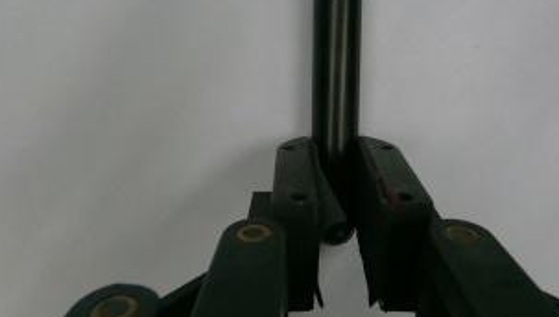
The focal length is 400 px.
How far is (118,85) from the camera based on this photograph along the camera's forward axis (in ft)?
0.340

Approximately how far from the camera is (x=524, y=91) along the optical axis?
0.359 feet

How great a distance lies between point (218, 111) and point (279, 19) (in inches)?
1.13

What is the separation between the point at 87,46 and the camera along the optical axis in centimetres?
10.2

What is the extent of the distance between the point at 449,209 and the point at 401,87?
3.7 cm

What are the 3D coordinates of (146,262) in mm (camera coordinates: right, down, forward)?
(-36, 28, 109)

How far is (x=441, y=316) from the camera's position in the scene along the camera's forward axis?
64 millimetres

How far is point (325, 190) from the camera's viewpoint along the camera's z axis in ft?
0.274

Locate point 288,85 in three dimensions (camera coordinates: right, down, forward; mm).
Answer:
(3, -19, 106)

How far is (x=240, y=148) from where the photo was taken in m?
0.107

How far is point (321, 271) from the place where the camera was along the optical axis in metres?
0.112

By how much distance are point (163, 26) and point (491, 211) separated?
0.340ft

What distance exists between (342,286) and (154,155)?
6.3 cm

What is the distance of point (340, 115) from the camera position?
85 millimetres

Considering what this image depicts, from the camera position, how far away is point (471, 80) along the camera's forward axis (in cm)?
10.8

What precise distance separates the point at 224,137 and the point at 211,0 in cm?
3.5

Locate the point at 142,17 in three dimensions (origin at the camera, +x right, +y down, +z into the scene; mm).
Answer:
(-35, -36, 102)

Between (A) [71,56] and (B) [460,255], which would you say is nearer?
(B) [460,255]

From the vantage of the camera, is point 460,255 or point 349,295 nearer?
point 460,255

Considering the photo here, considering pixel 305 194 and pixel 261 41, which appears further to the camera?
pixel 261 41

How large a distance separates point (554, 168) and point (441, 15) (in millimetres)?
56
